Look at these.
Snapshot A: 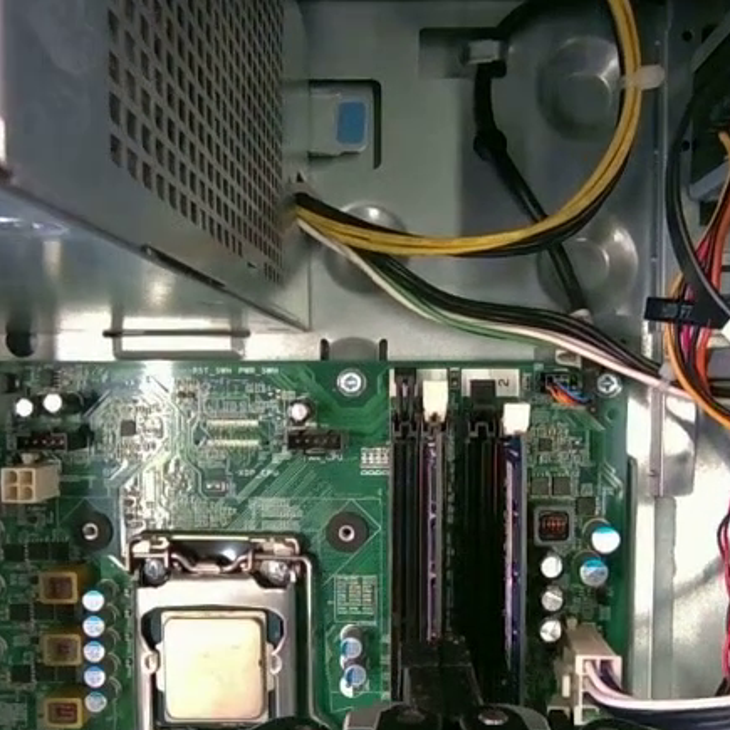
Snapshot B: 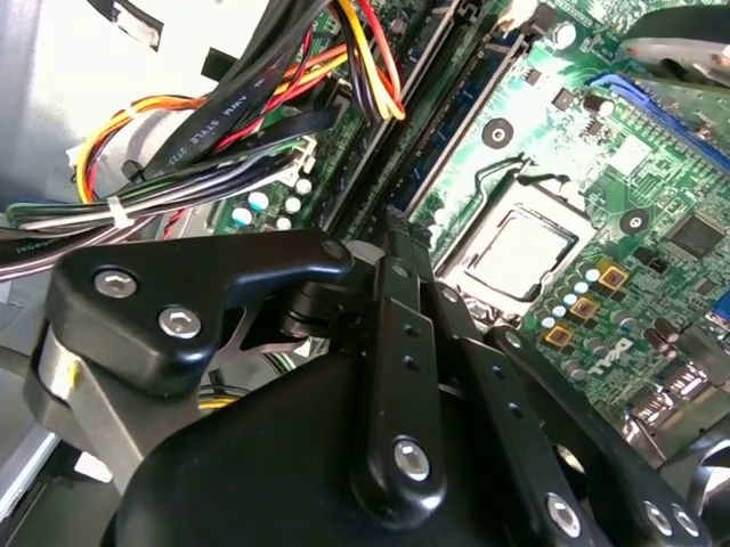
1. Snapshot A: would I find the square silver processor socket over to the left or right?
Left.
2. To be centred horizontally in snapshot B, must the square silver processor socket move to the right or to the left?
Left.
